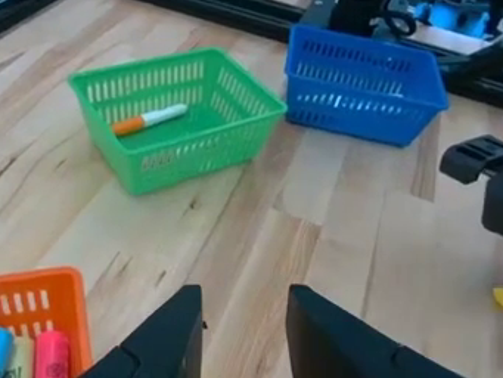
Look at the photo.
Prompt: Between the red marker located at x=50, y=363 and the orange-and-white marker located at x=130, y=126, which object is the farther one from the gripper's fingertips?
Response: orange-and-white marker

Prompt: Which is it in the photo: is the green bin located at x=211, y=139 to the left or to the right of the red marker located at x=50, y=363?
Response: right

